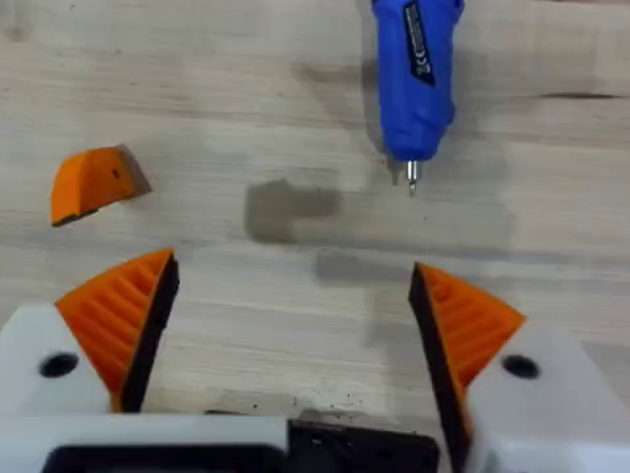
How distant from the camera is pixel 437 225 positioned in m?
0.367

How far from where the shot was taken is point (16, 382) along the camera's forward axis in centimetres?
11.3

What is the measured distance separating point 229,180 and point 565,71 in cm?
24.6

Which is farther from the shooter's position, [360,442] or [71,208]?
[360,442]

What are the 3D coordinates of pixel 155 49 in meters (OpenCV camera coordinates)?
(-0.116, -0.136, 0.339)

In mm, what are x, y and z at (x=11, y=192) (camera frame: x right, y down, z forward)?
(-245, -35, 370)

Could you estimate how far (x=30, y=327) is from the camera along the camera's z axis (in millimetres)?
132

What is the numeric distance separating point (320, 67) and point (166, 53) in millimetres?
113

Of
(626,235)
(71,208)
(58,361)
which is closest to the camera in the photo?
(58,361)

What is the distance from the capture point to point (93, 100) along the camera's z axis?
350mm

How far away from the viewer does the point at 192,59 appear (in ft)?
1.118

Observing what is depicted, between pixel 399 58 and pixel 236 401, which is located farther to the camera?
pixel 236 401

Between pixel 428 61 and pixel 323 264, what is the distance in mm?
164

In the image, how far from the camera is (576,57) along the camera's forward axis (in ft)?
1.098

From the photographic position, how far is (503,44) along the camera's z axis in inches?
13.13

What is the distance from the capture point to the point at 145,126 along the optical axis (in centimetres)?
35.4

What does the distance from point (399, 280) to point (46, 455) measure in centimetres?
30.6

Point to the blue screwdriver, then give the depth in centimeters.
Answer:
(416, 66), 29.8 centimeters
